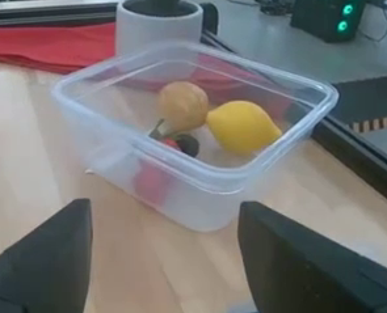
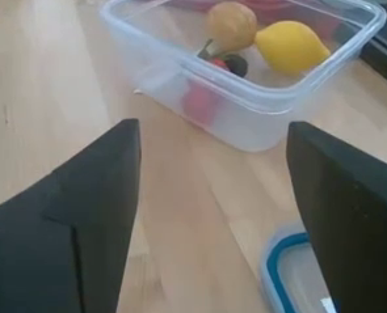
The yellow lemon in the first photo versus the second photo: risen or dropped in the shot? dropped
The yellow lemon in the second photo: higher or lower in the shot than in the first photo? higher
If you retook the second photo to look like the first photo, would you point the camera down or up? up
